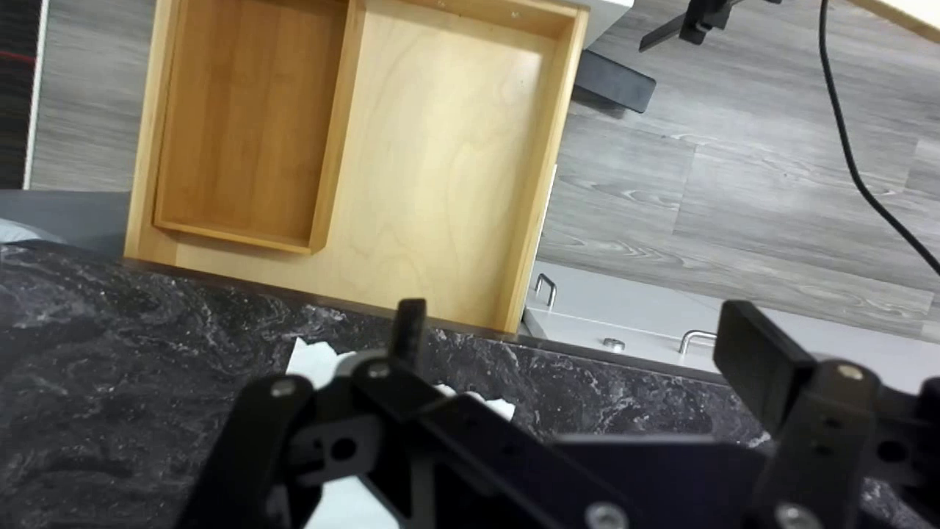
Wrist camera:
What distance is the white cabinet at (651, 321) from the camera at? ~785 mm
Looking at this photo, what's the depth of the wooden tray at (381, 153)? ~584 mm
